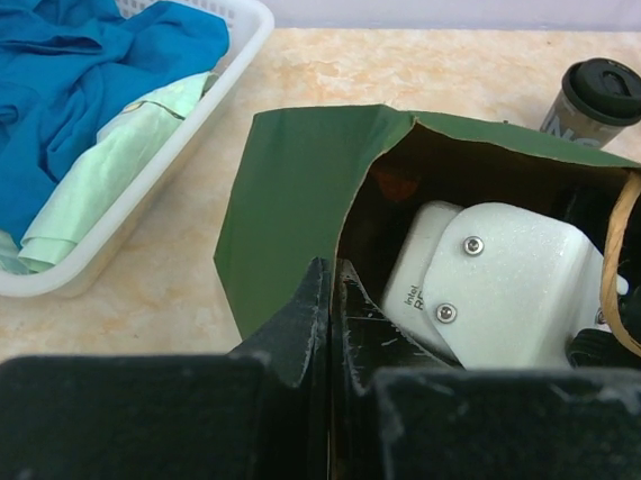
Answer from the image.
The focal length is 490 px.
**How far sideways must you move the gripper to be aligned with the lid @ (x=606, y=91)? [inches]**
Right 10.7 inches

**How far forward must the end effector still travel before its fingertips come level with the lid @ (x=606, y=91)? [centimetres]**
Roughly 31.8 centimetres

